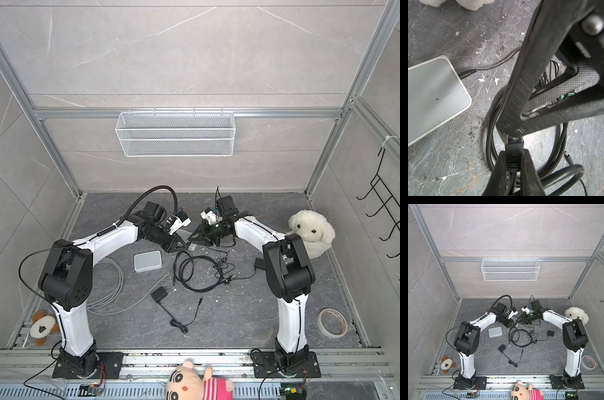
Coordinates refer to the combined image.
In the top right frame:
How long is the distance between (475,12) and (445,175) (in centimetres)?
22.9

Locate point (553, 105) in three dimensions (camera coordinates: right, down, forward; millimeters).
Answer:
(27, 4, 66)

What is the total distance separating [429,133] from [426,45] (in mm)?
109

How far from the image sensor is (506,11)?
22.5 cm

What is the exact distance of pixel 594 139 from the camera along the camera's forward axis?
0.281m

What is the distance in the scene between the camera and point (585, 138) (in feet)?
0.886

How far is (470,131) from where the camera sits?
0.177 m

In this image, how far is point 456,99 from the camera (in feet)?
0.505

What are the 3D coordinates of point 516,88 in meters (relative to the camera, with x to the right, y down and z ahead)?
(0.006, -0.005, 0.061)

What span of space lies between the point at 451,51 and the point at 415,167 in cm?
14.3

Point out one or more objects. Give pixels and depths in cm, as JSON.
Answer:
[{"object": "black plug", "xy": [513, 155], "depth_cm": 8.7}]

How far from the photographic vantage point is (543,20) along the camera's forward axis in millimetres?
45

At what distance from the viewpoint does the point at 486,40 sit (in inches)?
7.99

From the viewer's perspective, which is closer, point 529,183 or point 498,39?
point 529,183

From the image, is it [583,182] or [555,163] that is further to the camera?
[583,182]

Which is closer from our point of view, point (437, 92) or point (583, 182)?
point (437, 92)

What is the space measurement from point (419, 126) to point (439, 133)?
0.030 m

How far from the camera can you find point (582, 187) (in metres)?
0.248
